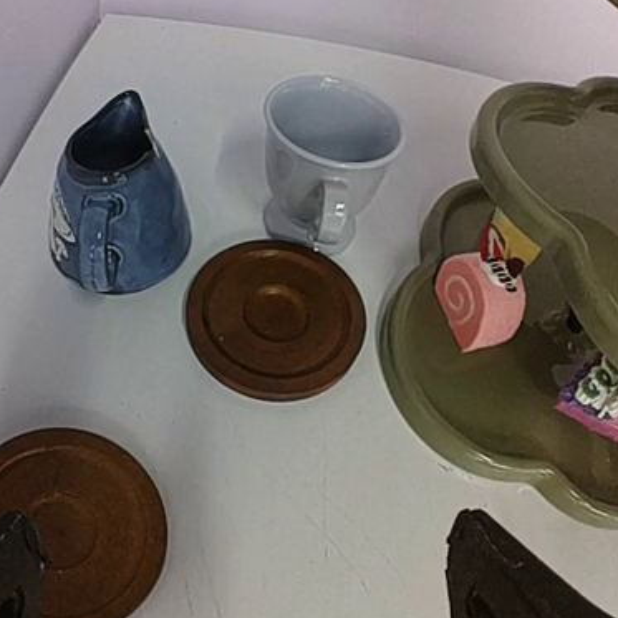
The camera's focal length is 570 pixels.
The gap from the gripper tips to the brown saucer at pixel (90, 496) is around 19.7 cm.
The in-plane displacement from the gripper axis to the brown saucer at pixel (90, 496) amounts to 8.1 cm left and 13.3 cm down.
